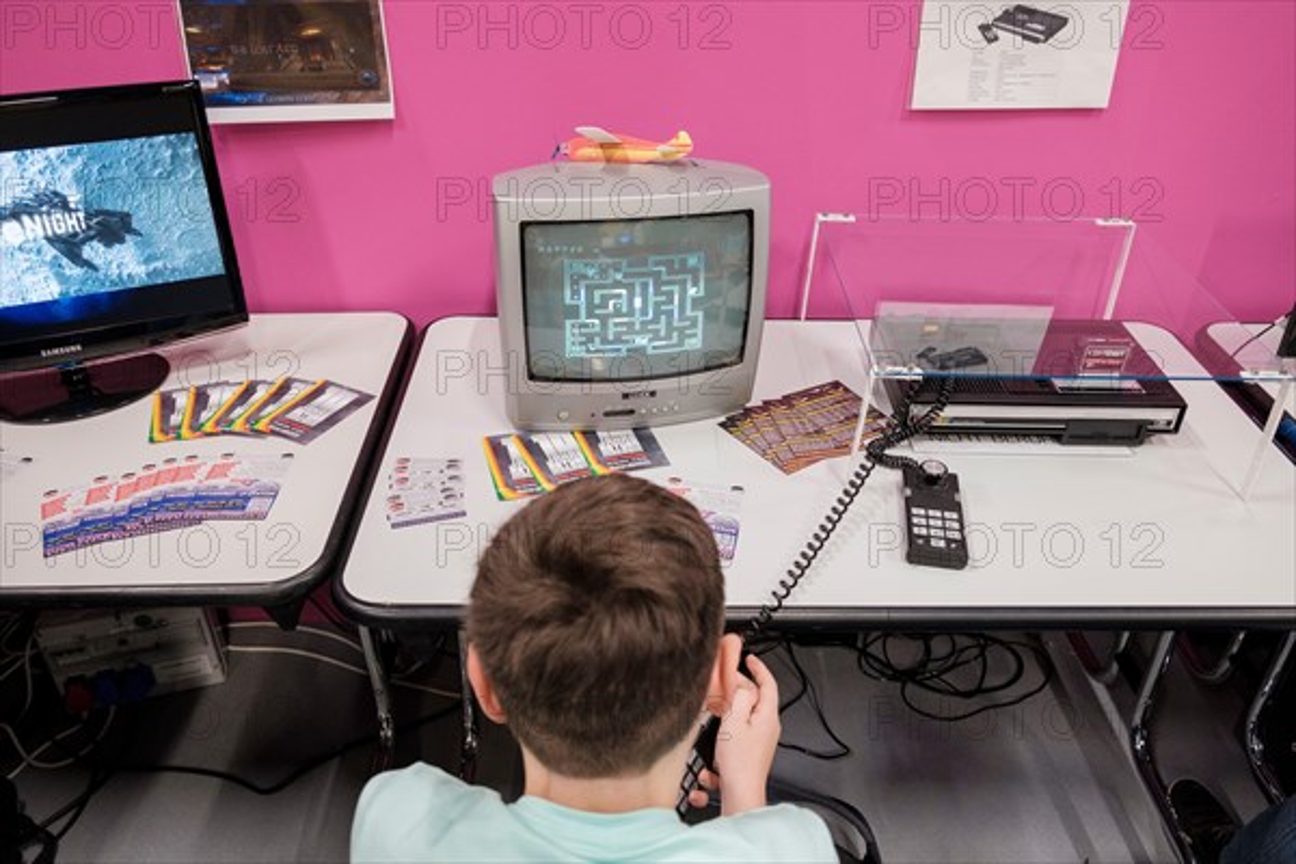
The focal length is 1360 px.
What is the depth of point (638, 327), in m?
1.71
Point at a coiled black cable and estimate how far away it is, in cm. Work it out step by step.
Location: (852, 493)
Endpoints: (744, 642), (945, 376)
Span in pixels = √((945 - 744)² + (642 - 376)²) = 333 px
Real span ≈ 42.0 cm
Distance = focal length × real span / span in pixels = 1360 × 42.0 / 333 = 171.5 cm
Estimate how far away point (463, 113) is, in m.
1.94
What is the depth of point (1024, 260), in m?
2.00
